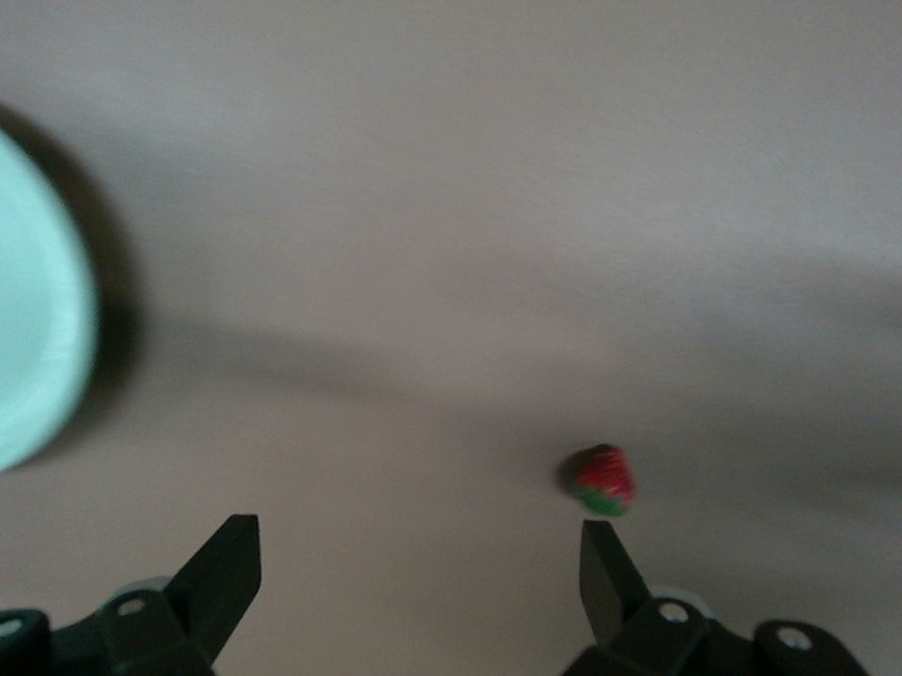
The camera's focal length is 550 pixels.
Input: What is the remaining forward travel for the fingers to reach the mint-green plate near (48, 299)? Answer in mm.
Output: 109 mm.
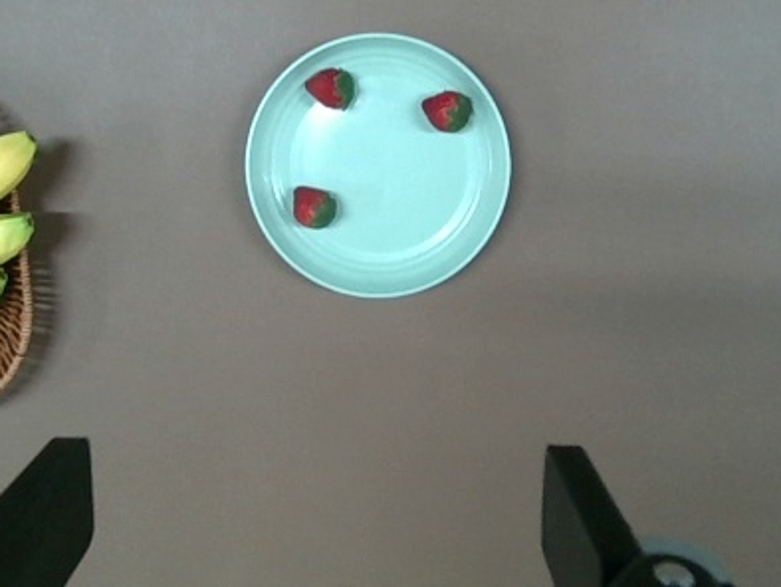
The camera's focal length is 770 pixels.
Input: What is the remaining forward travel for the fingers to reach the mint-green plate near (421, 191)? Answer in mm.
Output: 439 mm.
